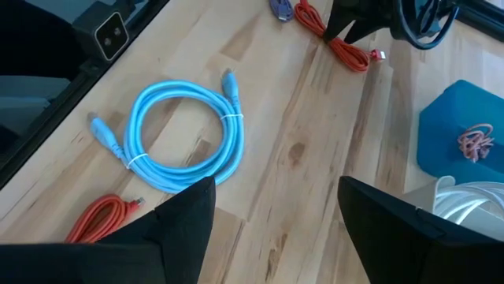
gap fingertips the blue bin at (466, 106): 0.392 meters.
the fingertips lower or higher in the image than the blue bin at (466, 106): Lower.
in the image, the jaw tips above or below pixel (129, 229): Above.
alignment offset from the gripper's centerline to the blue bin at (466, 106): 0.290 meters right; 0.024 meters down.
